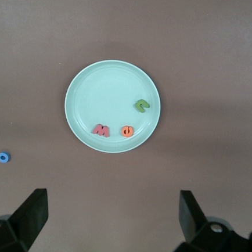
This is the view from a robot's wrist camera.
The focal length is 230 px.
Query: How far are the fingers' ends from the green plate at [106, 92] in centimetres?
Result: 33.2 centimeters.
